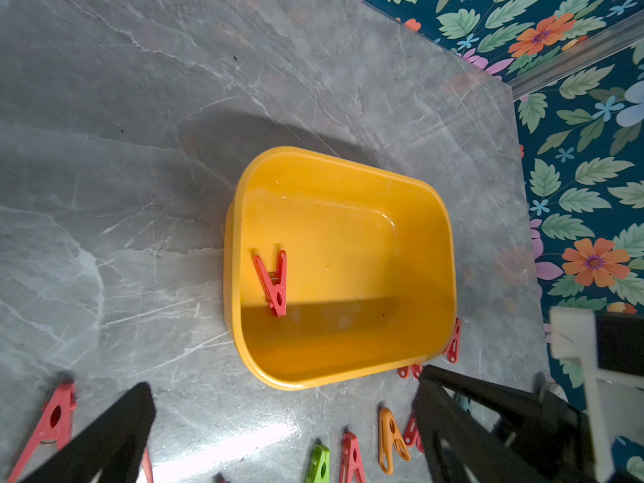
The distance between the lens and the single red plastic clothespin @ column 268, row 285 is 23.5 cm.
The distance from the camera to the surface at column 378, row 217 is 32.9 cm.
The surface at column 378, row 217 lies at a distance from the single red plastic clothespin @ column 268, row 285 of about 16.0 cm.
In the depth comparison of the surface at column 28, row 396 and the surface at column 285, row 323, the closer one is the surface at column 28, row 396.
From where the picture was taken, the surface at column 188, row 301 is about 20.6 cm away.
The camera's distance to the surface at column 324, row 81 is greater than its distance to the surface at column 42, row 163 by 16.0 cm.
